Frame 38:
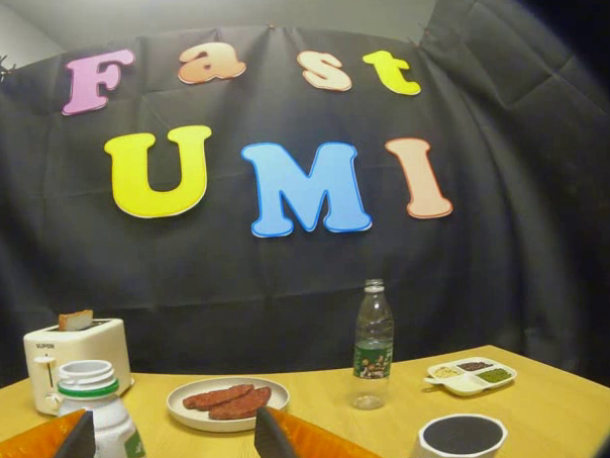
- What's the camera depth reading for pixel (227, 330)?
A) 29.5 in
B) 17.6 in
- A
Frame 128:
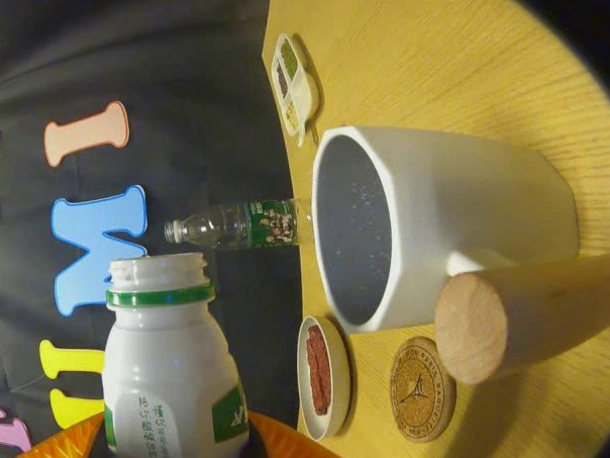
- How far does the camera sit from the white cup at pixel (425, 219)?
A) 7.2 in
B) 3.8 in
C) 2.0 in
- B
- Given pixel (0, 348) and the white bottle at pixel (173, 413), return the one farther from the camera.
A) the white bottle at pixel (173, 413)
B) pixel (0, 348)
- B
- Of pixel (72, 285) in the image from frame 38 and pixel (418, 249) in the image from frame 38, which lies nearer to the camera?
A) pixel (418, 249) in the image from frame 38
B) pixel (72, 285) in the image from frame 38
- B
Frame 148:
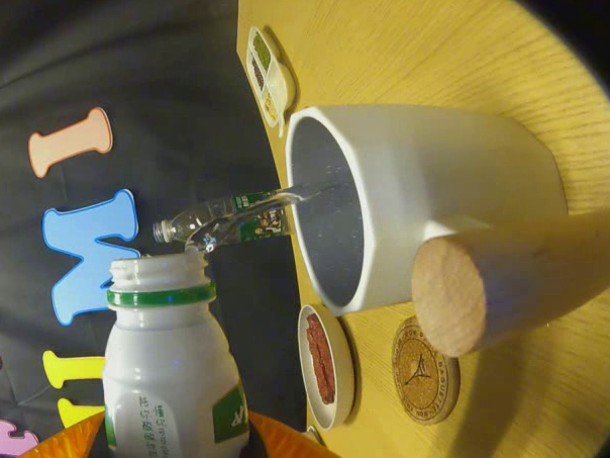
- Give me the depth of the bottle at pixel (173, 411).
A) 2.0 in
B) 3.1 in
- B
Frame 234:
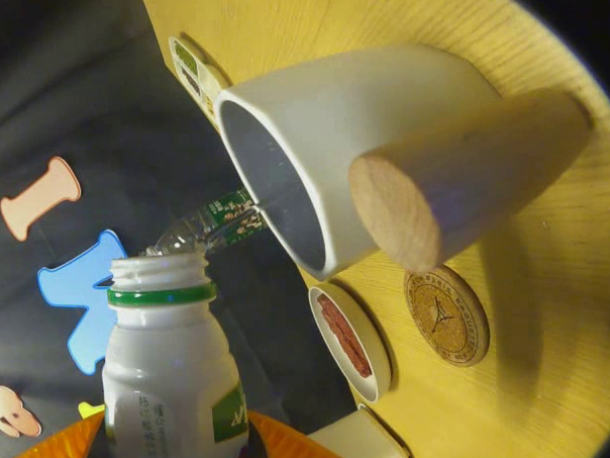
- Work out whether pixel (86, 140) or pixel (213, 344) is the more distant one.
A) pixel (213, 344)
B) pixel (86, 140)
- B
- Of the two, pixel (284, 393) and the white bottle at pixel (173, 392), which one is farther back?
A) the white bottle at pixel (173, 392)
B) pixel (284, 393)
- B
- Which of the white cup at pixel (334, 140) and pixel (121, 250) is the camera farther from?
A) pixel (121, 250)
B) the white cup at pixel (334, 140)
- A
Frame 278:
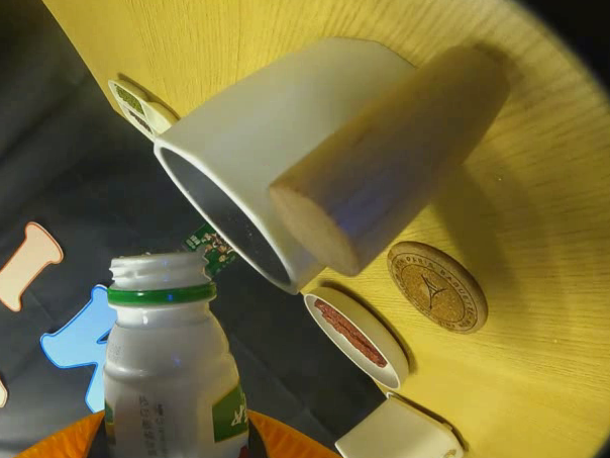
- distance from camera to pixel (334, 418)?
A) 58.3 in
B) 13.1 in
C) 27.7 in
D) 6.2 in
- C
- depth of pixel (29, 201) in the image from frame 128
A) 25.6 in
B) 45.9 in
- A
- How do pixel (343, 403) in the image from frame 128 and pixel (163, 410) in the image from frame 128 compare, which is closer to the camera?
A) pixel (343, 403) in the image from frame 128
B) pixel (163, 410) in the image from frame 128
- B
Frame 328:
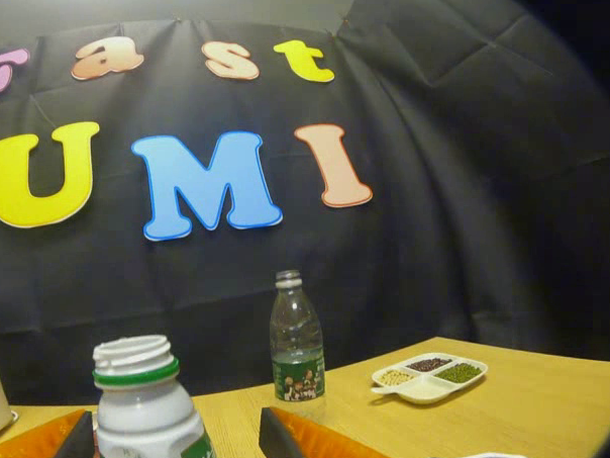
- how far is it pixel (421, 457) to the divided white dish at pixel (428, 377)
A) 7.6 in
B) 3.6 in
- A
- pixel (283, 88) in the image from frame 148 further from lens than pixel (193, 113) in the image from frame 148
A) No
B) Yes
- A
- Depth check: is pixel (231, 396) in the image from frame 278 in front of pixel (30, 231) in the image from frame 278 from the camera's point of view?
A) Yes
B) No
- A
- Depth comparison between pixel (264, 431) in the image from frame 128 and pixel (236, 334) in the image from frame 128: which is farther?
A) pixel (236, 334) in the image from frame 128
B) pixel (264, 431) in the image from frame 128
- A
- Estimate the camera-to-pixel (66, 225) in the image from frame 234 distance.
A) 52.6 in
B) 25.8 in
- B
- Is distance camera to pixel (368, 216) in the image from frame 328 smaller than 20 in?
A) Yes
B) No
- B
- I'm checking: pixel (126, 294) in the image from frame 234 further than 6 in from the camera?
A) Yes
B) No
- B
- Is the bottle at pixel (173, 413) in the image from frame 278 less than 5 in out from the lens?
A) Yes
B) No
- A
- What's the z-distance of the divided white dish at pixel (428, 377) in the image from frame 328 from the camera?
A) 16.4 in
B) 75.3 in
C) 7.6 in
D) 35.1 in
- A
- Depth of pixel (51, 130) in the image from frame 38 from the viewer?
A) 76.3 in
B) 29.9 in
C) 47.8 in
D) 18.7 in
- B
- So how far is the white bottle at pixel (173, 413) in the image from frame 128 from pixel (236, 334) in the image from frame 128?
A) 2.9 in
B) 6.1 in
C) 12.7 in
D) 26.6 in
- D
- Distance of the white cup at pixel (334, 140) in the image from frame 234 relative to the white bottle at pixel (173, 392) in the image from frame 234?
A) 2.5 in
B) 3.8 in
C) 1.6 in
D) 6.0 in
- B
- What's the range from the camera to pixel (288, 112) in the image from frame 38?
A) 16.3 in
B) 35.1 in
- B
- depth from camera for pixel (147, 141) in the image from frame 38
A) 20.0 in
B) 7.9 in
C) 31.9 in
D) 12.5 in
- C
